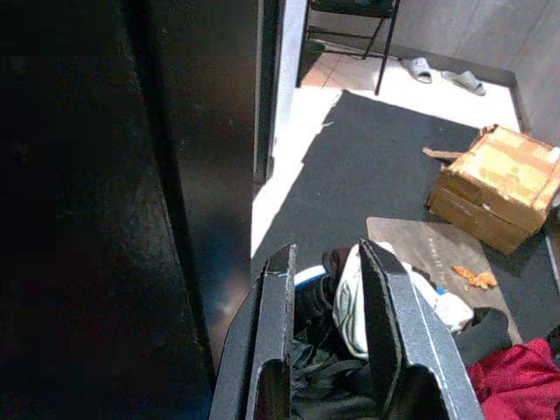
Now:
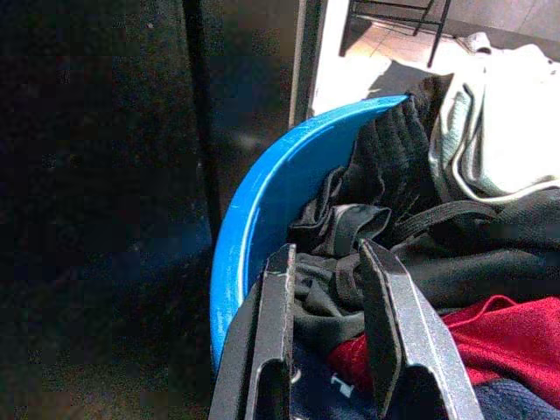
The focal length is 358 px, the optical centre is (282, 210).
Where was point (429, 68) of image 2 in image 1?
[376, 96]
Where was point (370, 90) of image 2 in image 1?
[323, 124]
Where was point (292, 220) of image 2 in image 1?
hidden
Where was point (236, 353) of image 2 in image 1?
on the gripper
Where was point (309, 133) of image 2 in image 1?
hidden
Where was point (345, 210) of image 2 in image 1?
hidden
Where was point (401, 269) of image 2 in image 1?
on the gripper
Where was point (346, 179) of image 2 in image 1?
hidden
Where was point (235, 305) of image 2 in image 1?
out of view
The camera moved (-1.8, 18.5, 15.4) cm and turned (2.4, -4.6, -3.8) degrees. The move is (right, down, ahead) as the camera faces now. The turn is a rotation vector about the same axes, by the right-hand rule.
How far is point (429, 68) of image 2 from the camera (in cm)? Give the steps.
In image 1: (376, 96)
Lens distortion: small
Corrected for the turn = (376, 96) rotated by (-2.4, 4.6, 3.8) degrees = (413, 117)
Shift in y = 117 - 68 = 49 px
Pixels from centre = 117 - 210 = -93 px
Depth = (focal length × move down - pixels from centre × move ahead) / shift = (358 × 18.5 - (-93) × 15.4) / 49 = (6623 - (-1432.2)) / 49 = 8055.2 / 49 = 164.4 cm
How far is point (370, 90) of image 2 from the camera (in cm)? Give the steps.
In image 1: (323, 124)
Lens distortion: small
Corrected for the turn = (323, 124) rotated by (-2.4, 4.6, 3.8) degrees = (357, 143)
Shift in y = 143 - 90 = 53 px
Pixels from centre = 143 - 210 = -67 px
Depth = (focal length × move down - pixels from centre × move ahead) / shift = (358 × 18.5 - (-67) × 15.4) / 53 = (6623 - (-1031.8)) / 53 = 7654.8 / 53 = 144.4 cm
